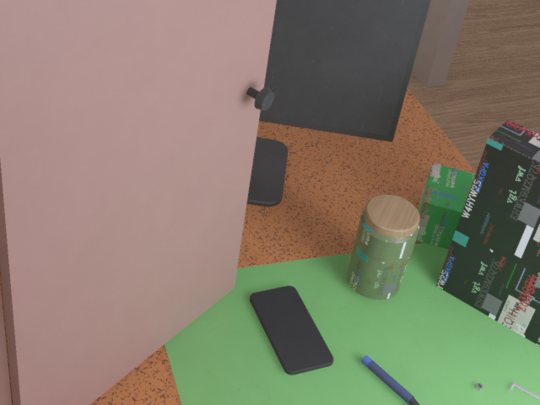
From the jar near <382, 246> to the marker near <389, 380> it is 0.2 metres.
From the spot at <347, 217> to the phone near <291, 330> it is 0.3 metres.
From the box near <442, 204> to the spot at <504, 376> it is 0.3 metres.
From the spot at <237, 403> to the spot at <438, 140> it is 0.7 metres.
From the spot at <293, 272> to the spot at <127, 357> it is 0.3 metres.
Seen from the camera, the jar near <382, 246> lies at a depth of 1.3 metres.
